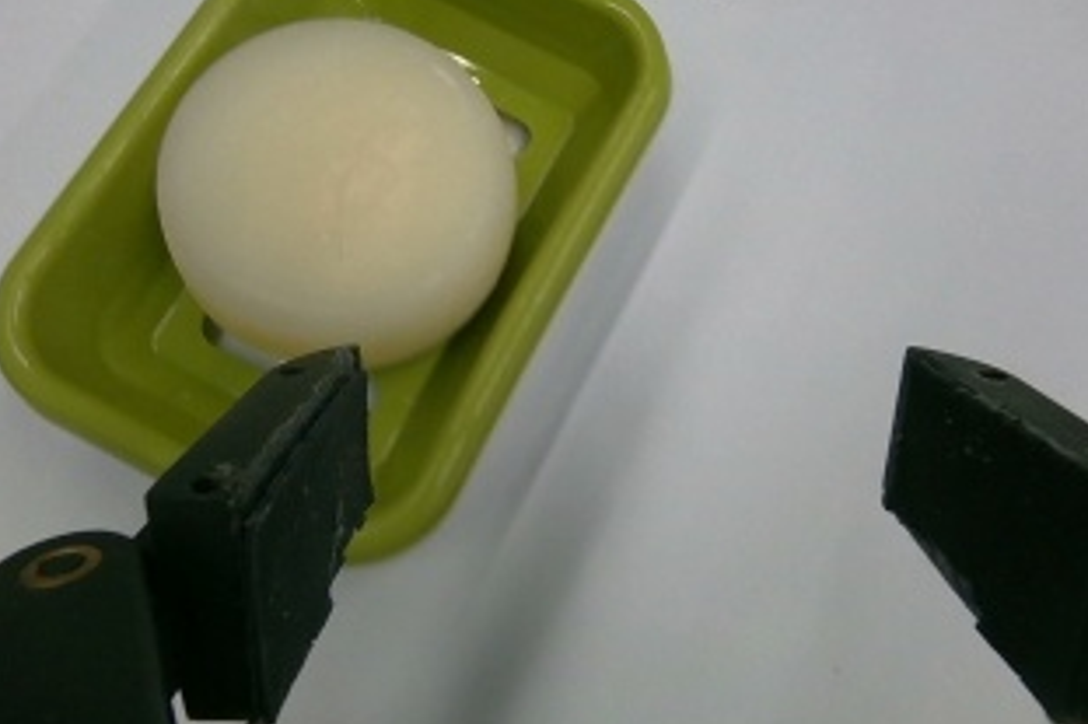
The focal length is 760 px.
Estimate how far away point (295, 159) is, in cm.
13.5
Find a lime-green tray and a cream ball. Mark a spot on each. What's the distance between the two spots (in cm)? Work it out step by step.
Lime-green tray: at (113, 355), depth ~ 15.7 cm
Cream ball: at (334, 162), depth ~ 13.6 cm
Offset across the image ~ 6.3 cm
Depth offset = 15.7 - 13.6 = 2.1 cm
Total distance = sqrt(offset across the image**2 + depth offset**2) = sqrt(6.3**2 + 2.1**2) = 6.6 cm
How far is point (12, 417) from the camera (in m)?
0.167
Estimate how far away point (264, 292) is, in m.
0.135
